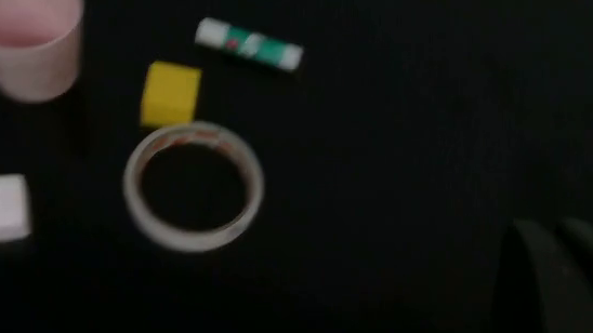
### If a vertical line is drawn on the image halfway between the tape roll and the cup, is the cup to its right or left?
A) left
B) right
A) left

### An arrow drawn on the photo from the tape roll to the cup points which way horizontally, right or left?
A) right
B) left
B) left

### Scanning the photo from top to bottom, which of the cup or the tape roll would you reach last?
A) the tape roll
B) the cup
A) the tape roll

